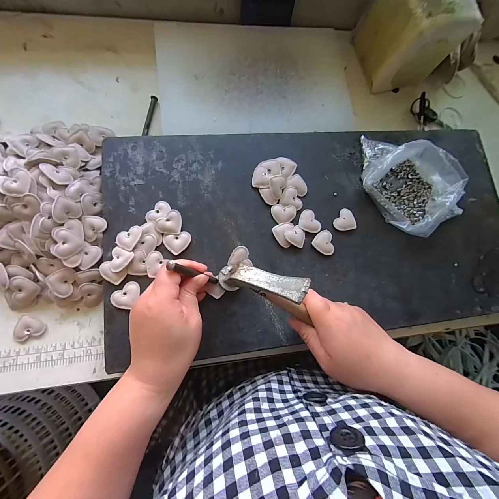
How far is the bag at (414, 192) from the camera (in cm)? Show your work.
Endpoints: (361, 179), (468, 179)
Physical size: about 15.2 cm
Size in pixels = 468 - 361 = 107 px
Focal length: about 250 px
Distance = focal length * physical size / size in pixels = 250 * 15.2 / 107 = 35.5 cm
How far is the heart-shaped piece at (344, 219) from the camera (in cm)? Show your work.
Endpoints: (332, 223), (356, 223)
Physical size: about 3.4 cm
Size in pixels = 356 - 332 = 24 px
Distance = focal length * physical size / size in pixels = 250 * 3.4 / 24 = 35.4 cm
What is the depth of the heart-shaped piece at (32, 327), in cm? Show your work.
Endpoints: (13, 329), (46, 329)
Physical size: about 4.0 cm
Size in pixels = 46 - 13 = 33 px
Distance = focal length * physical size / size in pixels = 250 * 4.0 / 33 = 30.3 cm
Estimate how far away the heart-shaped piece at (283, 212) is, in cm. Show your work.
Endpoints: (270, 213), (296, 213)
Physical size: about 3.6 cm
Size in pixels = 296 - 270 = 26 px
Distance = focal length * physical size / size in pixels = 250 * 3.6 / 26 = 34.6 cm
